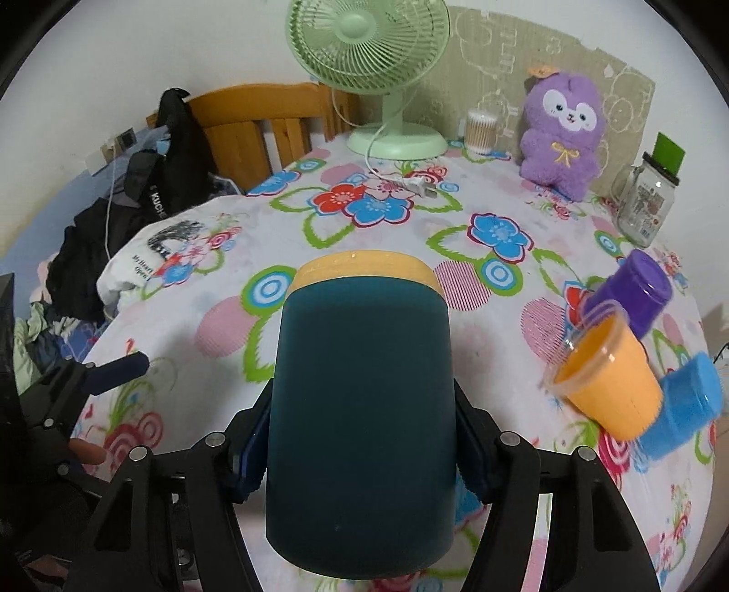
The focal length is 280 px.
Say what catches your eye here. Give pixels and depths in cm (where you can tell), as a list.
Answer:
- yellow-orange rim band [364, 266]
- pale green desk fan [378, 55]
- flowered tablecloth [219, 319]: 21.8 cm
- purple cup [638, 292]
- purple plush toy [563, 132]: 26.6 cm
- translucent orange plastic cup [608, 383]

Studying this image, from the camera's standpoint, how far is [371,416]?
72mm

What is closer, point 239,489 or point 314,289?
point 239,489

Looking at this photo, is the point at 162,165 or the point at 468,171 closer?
the point at 468,171

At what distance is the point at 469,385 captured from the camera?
17.5 cm

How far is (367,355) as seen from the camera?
0.080 meters

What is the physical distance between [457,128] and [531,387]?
0.489 m

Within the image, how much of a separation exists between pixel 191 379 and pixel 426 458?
0.190 m

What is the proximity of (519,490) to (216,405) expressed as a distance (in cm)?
18.9

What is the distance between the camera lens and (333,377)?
3.05 inches

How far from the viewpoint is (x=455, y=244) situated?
259mm

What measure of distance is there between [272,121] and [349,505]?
76.1 cm

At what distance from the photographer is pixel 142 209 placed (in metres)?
0.603

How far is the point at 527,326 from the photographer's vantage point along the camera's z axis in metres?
0.199

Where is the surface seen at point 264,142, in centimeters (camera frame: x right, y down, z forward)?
(-27.9, -48.5, 66.4)

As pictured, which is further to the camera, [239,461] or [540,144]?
[540,144]

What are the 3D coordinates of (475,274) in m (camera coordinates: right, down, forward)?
(0.100, -0.034, 0.234)

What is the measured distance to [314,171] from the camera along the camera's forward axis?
0.369 metres
